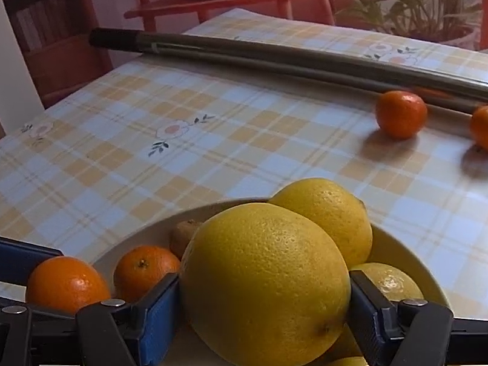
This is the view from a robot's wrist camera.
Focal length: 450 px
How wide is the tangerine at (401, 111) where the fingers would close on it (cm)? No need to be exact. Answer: It measures about 4 cm.
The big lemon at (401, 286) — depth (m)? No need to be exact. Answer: It's 0.17 m away.
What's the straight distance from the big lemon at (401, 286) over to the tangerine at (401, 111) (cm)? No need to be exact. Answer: approx 17 cm
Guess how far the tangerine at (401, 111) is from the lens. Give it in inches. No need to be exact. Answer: Approximately 12 in.
